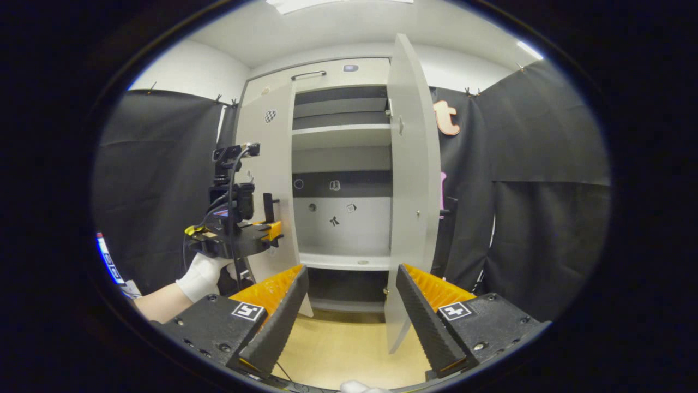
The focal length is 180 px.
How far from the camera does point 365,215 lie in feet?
2.701

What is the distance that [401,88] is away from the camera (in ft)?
0.807

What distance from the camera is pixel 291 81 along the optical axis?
436 mm

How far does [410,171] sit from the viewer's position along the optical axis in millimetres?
274

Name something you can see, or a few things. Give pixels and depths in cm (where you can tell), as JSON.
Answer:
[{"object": "black cloth walls", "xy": [545, 191]}, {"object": "yellow floor", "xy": [338, 349]}, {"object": "whole cabinet", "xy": [341, 180], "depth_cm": 80.9}]

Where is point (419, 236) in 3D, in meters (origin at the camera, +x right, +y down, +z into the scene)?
(0.096, 0.055, 0.225)

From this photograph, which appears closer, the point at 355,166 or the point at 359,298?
the point at 359,298

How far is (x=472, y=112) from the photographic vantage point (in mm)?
890

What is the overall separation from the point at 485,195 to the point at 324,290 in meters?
1.167

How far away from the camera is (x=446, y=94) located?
0.909 meters

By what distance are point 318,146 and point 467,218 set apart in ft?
3.355

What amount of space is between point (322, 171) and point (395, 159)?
45.7 centimetres

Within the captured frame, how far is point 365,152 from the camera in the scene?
2.500 ft

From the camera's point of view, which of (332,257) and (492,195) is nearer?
(332,257)

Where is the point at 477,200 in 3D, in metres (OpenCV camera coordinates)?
(0.843, -0.006, 0.938)

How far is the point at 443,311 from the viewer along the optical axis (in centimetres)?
6.4

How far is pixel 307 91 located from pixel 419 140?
446mm

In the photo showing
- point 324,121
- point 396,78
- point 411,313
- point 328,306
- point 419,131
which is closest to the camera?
point 411,313
